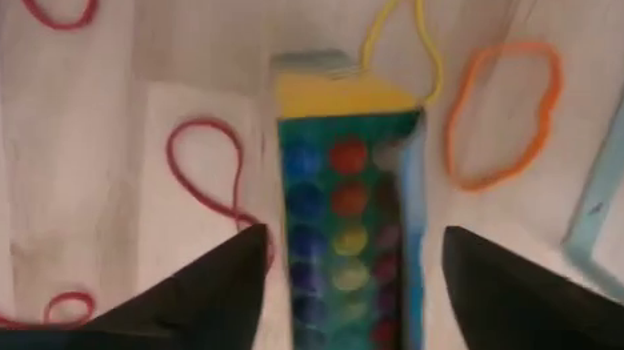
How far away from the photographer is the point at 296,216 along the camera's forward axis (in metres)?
0.079

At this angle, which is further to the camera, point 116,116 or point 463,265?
point 116,116

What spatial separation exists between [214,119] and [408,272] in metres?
0.110

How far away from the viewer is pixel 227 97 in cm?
16.7

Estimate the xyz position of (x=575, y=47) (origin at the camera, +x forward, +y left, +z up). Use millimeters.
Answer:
(172, -108, 52)

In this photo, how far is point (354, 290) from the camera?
84mm

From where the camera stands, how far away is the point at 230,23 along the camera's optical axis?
0.157m

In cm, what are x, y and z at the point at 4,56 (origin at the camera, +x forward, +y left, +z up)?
(15.4, 10.9, 4.2)

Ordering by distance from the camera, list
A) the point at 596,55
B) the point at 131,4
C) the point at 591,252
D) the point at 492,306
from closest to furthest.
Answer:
the point at 492,306, the point at 131,4, the point at 596,55, the point at 591,252

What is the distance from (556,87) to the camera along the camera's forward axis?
17.7 centimetres

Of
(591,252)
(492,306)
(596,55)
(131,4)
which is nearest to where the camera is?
(492,306)

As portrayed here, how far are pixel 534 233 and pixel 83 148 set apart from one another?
0.201 metres

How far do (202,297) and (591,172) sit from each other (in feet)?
0.633

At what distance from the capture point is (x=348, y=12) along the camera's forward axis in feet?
0.522

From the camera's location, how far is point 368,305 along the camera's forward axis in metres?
0.085

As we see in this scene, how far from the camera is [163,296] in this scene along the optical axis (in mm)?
70

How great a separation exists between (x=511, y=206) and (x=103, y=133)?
177 mm

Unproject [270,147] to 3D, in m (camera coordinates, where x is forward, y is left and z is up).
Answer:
(0.175, 0.017, 0.011)

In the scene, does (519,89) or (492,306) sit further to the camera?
(519,89)

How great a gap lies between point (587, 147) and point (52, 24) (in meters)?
0.221

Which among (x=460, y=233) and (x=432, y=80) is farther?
(x=432, y=80)

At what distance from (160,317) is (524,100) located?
16.8 cm

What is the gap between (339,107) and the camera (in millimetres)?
79
